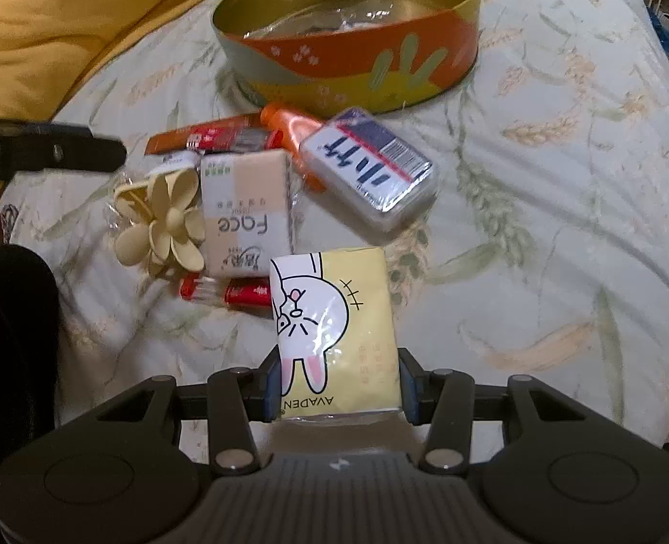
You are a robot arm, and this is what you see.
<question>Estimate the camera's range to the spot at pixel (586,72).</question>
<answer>24.3 centimeters, roughly.</answer>
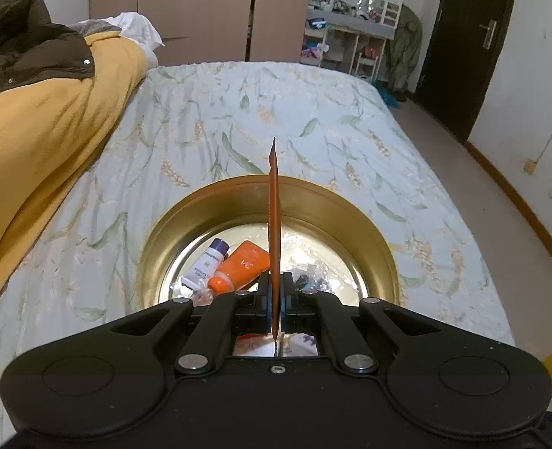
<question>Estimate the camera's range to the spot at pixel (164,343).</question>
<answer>6.9 centimeters, roughly.</answer>
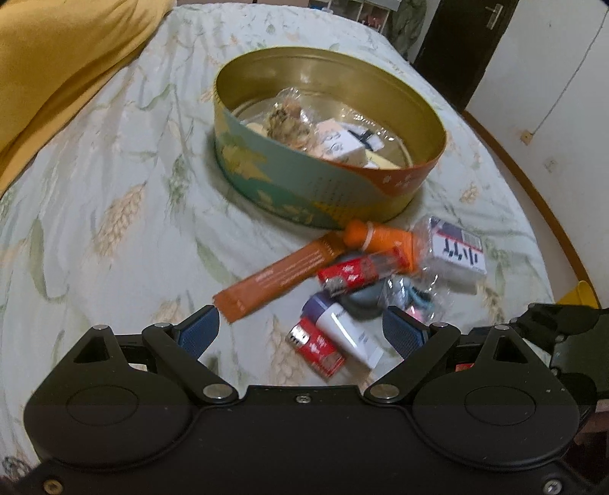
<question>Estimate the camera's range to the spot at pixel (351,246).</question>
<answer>26.3 centimeters, roughly.</answer>
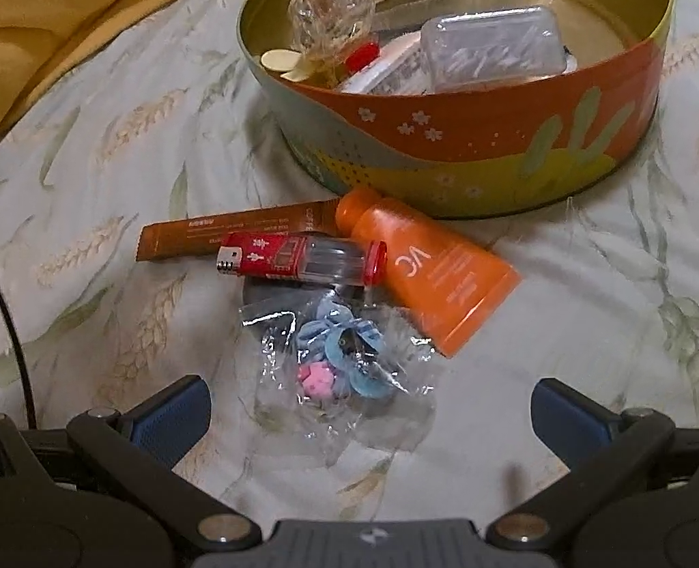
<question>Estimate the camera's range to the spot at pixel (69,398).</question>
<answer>25.5 centimeters, roughly.</answer>
